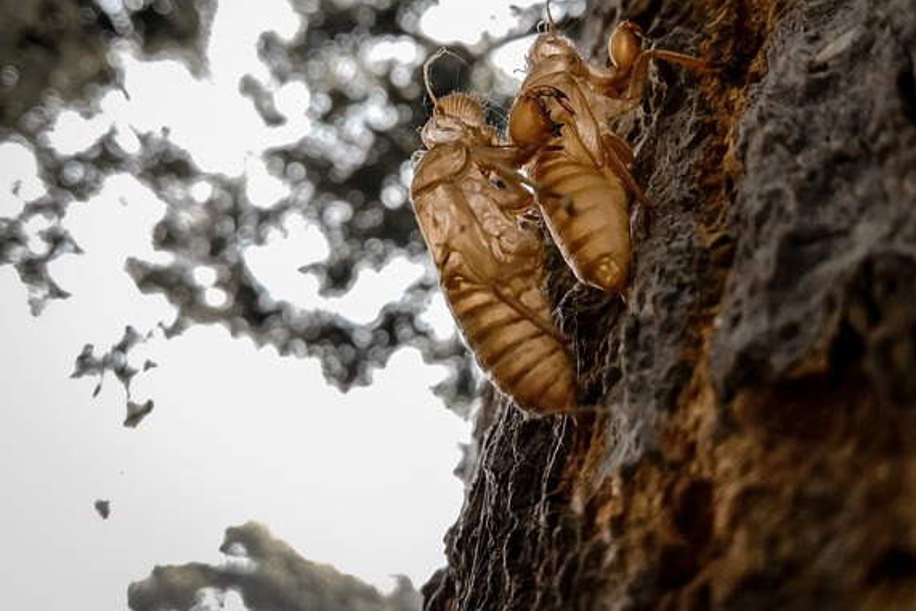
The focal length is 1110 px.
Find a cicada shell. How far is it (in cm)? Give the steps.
Pixel: (488, 252)
Edge pixels: (427, 63), (539, 412)
Apparent span = √((539 − 427)² + (412 − 63)²) = 367 px
Actual span ≈ 3.3 cm
Distance from the camera = focal length × actual span ÷ apparent span = 1110 × 3.3 ÷ 367 = 10.0 cm
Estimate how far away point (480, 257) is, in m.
0.099
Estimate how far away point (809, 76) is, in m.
0.082
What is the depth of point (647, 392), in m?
0.080
